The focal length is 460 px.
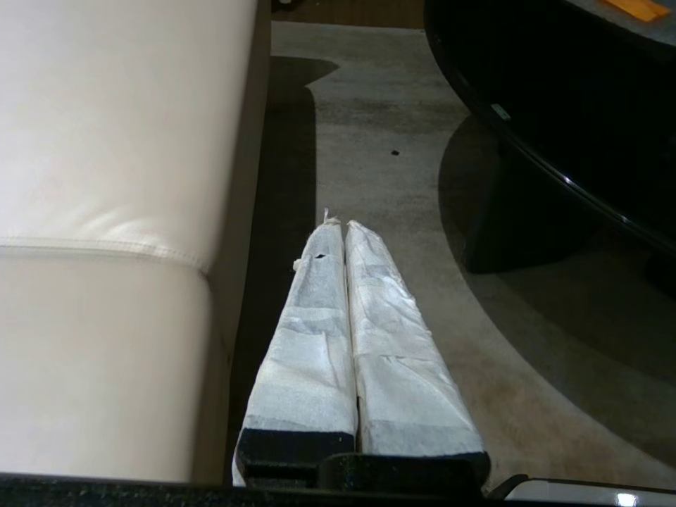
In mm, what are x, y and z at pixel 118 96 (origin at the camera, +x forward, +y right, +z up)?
(460, -229, 164)

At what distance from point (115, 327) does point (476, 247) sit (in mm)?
677

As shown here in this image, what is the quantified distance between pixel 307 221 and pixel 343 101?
42.9 centimetres

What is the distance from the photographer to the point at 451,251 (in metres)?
0.952

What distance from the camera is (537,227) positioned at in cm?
81.5

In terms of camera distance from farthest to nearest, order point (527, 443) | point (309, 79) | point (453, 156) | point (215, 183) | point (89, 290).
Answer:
point (309, 79) > point (453, 156) > point (527, 443) > point (215, 183) > point (89, 290)

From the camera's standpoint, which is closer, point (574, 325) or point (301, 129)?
point (574, 325)

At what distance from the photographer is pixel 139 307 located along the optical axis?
33.0 cm

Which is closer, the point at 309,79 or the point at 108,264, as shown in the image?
the point at 108,264

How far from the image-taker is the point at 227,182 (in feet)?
1.439

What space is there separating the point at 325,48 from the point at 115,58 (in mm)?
973

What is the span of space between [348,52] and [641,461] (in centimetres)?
119.0

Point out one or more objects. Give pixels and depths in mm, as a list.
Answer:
- carpet [383,162]: 1093 mm
- cream sofa [31,175]: 390 mm

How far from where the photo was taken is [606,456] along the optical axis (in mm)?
738

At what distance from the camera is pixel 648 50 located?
62.9 cm

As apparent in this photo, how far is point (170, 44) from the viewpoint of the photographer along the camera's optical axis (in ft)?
1.722

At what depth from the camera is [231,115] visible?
1.595 ft

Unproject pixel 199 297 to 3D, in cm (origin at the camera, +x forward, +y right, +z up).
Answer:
(35.5, -11.0, -3.5)
